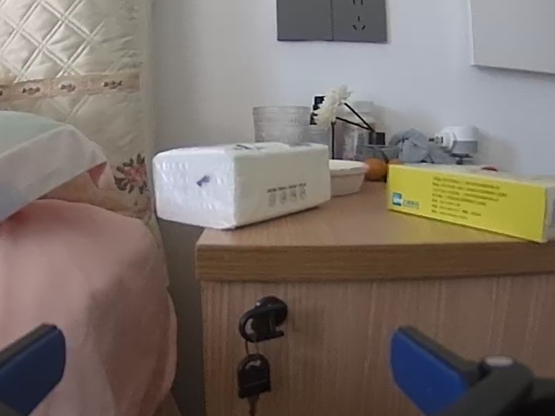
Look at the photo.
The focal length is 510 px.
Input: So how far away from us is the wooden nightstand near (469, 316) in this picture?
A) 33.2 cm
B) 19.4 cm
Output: A)
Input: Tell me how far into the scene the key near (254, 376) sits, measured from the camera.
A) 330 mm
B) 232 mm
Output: A)
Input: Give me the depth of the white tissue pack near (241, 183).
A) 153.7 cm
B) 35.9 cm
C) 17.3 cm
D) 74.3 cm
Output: B)
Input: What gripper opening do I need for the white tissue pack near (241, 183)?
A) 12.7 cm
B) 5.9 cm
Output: B)
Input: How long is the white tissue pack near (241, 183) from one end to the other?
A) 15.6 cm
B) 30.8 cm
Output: A)
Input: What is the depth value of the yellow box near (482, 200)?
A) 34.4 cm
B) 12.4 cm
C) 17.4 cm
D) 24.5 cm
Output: A)
